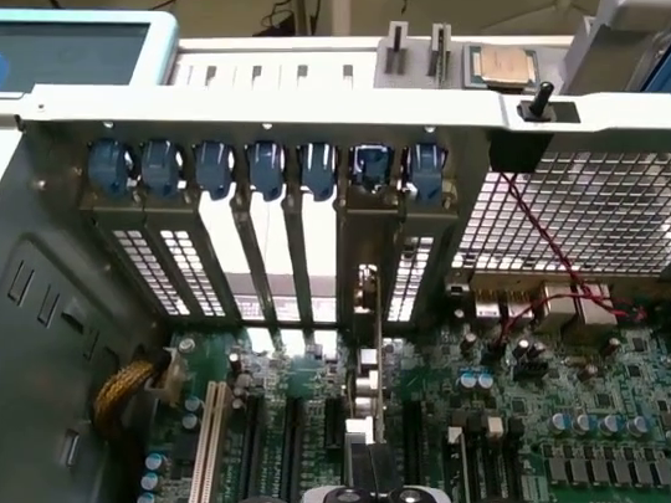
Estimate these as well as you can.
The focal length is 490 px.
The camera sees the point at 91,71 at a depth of 16 inches.
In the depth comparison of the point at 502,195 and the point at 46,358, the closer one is the point at 46,358.
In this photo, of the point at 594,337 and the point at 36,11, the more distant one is the point at 36,11.
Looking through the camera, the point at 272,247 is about 12 inches away.
